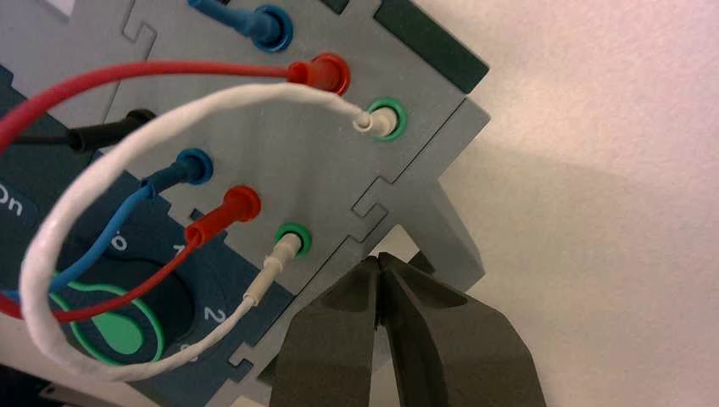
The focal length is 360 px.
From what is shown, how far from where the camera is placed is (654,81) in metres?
0.172

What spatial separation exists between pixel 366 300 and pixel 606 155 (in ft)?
0.544

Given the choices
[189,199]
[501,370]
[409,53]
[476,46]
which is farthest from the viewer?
[476,46]

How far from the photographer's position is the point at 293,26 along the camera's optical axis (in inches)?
4.38

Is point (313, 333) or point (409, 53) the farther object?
point (409, 53)

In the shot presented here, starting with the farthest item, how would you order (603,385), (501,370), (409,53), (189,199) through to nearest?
(603,385) → (189,199) → (409,53) → (501,370)

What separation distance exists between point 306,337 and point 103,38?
4.88 inches

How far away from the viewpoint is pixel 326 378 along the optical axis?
2.73 inches

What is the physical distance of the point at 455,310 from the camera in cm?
8.7

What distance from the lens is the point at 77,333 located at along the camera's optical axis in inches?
5.72

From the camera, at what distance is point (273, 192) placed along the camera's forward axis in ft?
0.433

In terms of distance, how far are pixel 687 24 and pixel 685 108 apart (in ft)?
0.125

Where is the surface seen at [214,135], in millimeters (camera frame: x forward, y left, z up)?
(128, 51, 24)

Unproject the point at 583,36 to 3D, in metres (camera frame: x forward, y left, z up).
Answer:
(0.171, -0.108, 0.079)

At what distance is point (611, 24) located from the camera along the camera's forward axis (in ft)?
0.549

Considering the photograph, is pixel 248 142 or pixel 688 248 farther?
pixel 688 248

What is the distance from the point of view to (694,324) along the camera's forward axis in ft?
0.683

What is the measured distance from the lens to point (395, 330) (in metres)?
0.114

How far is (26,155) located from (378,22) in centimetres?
15.0

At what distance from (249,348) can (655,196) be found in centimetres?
21.9

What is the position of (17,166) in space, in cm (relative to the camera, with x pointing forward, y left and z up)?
(14.8, 14.1, 1.4)
